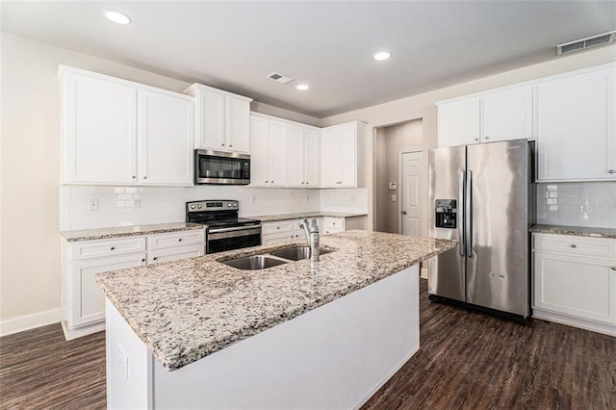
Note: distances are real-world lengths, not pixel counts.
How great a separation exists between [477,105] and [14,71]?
4599 millimetres

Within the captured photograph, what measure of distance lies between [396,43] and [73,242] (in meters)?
3.34

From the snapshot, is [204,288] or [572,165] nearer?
[204,288]

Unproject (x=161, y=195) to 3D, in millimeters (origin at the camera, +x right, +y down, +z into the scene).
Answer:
(-1733, -108, 3582)

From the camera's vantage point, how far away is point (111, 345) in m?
1.41

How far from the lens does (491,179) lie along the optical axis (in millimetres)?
3076

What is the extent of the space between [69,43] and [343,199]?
162 inches

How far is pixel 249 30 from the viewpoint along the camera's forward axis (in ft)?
8.52

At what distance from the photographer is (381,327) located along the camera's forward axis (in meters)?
1.89

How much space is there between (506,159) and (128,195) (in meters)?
3.94

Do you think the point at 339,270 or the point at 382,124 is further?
the point at 382,124

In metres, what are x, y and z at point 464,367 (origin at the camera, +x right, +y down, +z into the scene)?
(1.15, 1.19, 2.22)

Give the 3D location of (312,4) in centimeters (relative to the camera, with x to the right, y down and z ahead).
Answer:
(3, -148, 224)

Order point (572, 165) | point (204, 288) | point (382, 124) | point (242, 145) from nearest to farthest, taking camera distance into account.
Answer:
point (204, 288) < point (572, 165) < point (242, 145) < point (382, 124)

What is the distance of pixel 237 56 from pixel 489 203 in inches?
117

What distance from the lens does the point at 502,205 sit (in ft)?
9.88

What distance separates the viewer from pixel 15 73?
2744 mm

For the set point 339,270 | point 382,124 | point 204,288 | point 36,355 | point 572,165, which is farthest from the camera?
point 382,124

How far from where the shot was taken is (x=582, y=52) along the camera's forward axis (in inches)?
120

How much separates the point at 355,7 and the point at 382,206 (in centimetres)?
397

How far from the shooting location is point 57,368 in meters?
2.22

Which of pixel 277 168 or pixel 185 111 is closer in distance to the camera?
pixel 185 111

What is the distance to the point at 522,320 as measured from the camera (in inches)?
116
